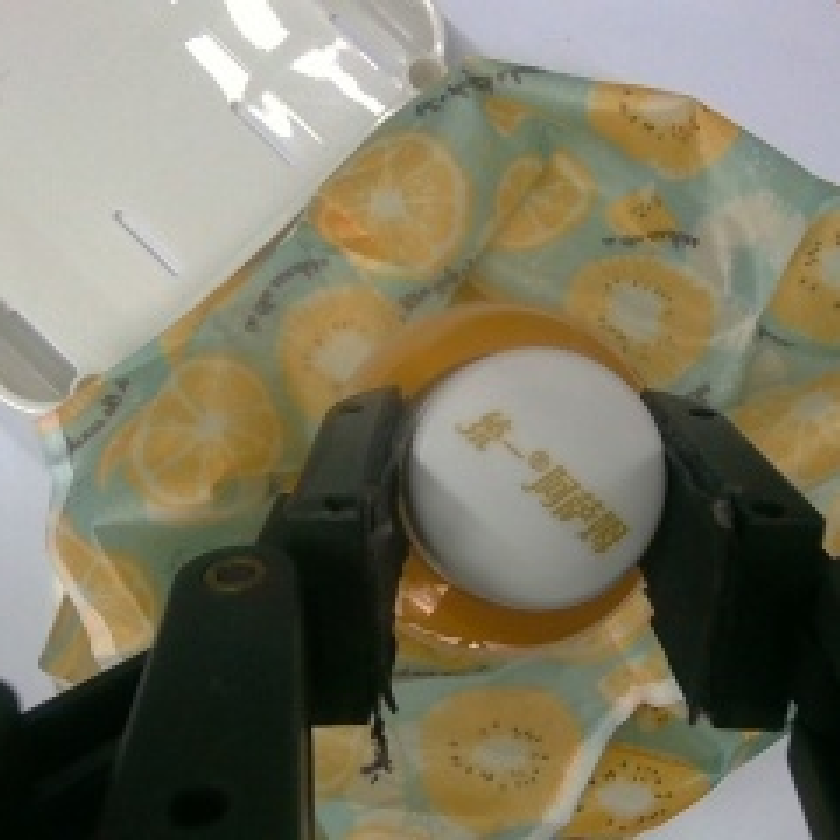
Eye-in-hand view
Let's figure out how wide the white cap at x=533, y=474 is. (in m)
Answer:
approximately 0.032 m
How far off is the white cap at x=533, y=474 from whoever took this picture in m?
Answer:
approximately 0.091 m
